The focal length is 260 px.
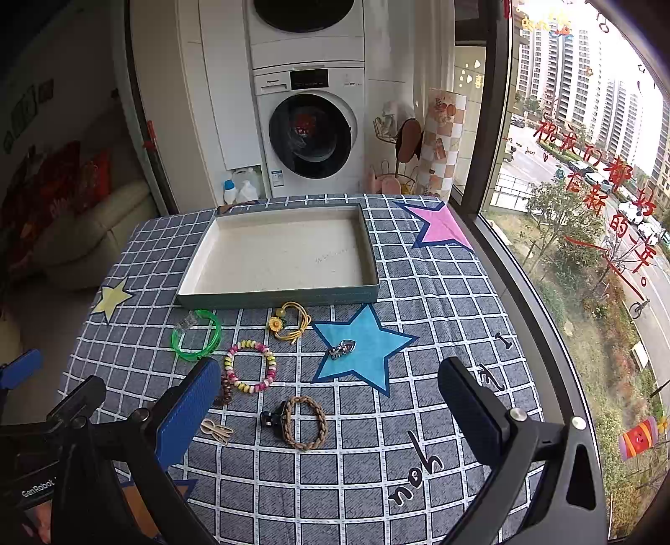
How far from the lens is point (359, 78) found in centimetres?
102.6

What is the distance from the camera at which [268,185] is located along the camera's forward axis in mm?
1523

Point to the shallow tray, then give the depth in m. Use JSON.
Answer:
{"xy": [277, 296], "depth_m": 0.332}

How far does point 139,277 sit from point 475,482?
62.4 centimetres

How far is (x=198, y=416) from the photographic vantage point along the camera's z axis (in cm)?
8.2

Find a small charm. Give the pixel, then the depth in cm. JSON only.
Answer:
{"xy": [342, 349], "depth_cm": 30.2}

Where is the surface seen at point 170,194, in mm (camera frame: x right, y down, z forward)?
(-792, -461, 1065)

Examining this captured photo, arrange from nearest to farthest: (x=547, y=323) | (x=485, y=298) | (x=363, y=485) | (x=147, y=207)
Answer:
1. (x=363, y=485)
2. (x=485, y=298)
3. (x=547, y=323)
4. (x=147, y=207)

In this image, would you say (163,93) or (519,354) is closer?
(519,354)

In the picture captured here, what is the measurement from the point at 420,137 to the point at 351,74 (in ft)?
1.666

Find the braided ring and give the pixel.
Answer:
(305, 422)

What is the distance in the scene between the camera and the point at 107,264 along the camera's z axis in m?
0.929

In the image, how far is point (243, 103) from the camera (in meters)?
1.103

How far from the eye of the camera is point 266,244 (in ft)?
1.451

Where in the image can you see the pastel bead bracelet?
(250, 366)

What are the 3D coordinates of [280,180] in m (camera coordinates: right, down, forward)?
(-0.291, -0.655, 1.481)

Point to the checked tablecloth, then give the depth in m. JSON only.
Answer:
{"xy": [440, 294], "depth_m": 0.352}

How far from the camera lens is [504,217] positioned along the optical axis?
1114 mm

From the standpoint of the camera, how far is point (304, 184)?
4.958 feet

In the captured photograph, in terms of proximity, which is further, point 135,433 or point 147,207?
point 147,207

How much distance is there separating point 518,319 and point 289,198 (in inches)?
35.82

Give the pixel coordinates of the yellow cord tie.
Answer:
[291, 322]

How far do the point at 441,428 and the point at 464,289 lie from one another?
0.214m
